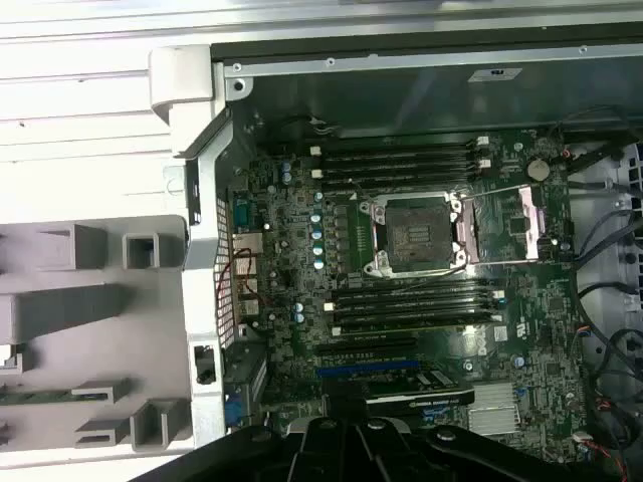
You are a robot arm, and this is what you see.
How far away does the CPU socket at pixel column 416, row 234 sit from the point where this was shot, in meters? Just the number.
0.359
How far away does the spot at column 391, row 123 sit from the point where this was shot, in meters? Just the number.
0.333
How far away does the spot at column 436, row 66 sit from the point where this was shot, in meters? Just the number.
0.216
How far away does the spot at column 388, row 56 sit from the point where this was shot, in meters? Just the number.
0.213
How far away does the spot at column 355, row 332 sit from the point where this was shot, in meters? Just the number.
0.353
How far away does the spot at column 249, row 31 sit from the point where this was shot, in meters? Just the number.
0.382
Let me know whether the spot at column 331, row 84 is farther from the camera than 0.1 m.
Yes.
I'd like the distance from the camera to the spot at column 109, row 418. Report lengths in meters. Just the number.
0.360
